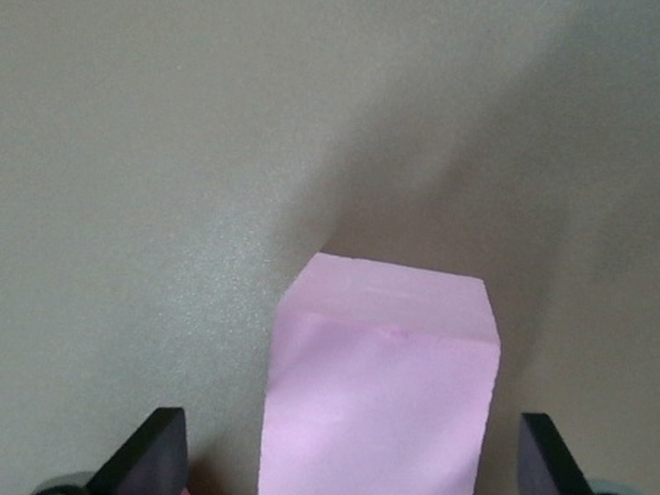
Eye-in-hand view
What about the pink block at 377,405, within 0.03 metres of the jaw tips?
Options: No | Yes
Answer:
Yes
